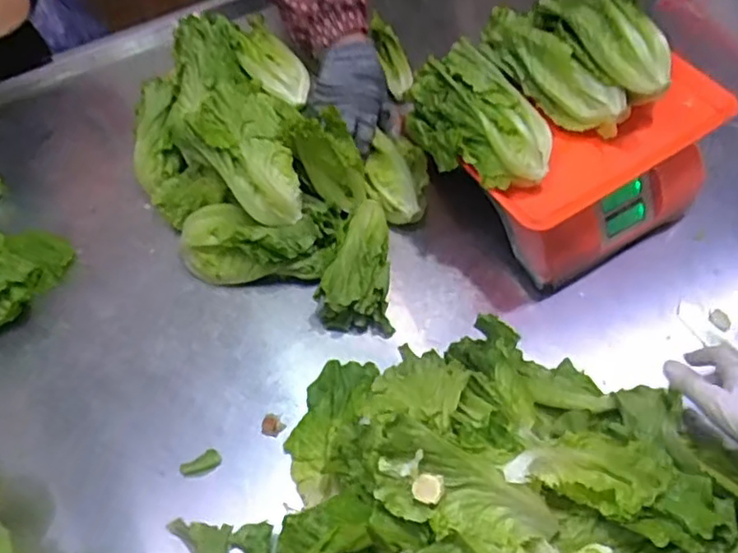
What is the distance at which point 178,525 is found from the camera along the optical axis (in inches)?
22.64

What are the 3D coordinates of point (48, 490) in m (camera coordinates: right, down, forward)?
(-0.317, 0.211, 0.644)

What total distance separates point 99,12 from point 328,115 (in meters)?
1.24

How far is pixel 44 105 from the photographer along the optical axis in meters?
0.91

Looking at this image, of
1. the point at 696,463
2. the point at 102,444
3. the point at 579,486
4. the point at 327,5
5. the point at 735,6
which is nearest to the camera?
the point at 579,486

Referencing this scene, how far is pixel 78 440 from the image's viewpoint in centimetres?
66.8

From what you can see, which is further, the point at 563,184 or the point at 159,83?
the point at 159,83

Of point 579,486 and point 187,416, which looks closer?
point 579,486

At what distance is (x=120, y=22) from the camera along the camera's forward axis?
1.67 metres

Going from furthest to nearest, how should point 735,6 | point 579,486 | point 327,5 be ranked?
point 735,6 → point 327,5 → point 579,486

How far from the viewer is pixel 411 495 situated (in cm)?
47.7

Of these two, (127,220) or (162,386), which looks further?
(127,220)

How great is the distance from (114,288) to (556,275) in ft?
1.62

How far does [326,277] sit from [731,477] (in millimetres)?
409

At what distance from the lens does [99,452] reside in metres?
0.66

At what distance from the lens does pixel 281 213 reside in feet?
2.37

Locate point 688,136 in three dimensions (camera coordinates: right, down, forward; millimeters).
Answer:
(341, -149, 708)

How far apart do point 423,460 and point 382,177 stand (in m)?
0.38

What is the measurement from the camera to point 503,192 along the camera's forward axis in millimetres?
671

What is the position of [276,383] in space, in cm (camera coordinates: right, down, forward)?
(-9.8, 11.4, 70.0)

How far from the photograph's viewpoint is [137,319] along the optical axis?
73.2 cm

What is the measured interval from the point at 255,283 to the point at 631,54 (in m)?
0.46

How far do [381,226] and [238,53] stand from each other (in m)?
0.27
